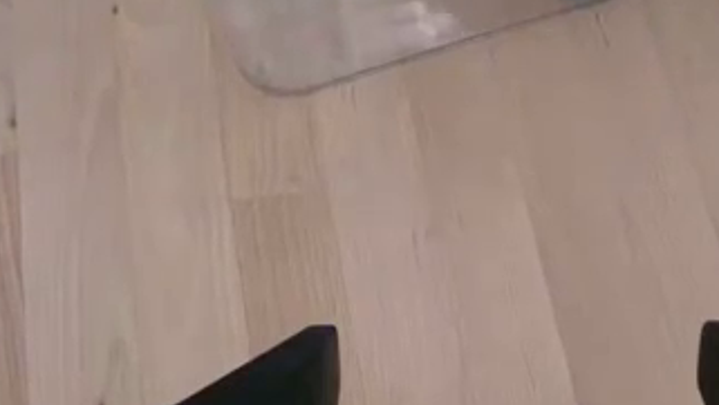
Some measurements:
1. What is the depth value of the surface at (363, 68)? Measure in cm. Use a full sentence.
In this image, the depth of the surface at (363, 68) is roughly 38.4 centimetres.
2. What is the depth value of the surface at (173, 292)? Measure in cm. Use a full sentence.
In this image, the depth of the surface at (173, 292) is roughly 34.5 centimetres.
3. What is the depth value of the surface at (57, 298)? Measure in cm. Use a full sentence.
In this image, the depth of the surface at (57, 298) is roughly 34.5 centimetres.
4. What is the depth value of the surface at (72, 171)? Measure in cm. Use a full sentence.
In this image, the depth of the surface at (72, 171) is roughly 36.6 centimetres.
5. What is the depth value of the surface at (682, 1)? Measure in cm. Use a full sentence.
In this image, the depth of the surface at (682, 1) is roughly 39.6 centimetres.
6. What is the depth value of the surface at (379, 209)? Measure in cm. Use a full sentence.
In this image, the depth of the surface at (379, 209) is roughly 35.7 centimetres.
